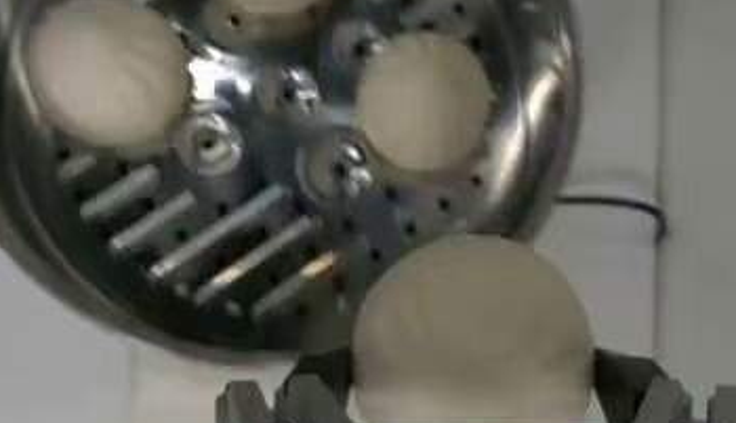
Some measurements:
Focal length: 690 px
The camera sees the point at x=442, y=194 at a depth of 393 millimeters.
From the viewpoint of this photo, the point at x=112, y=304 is 346 millimeters away.
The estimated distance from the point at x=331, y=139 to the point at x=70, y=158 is 135 millimeters.
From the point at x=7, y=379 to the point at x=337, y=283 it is 250 millimeters.
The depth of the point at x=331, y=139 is 393 millimeters.
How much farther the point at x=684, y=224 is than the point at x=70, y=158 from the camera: 171 millimeters.
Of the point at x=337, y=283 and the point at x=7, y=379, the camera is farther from the point at x=7, y=379.
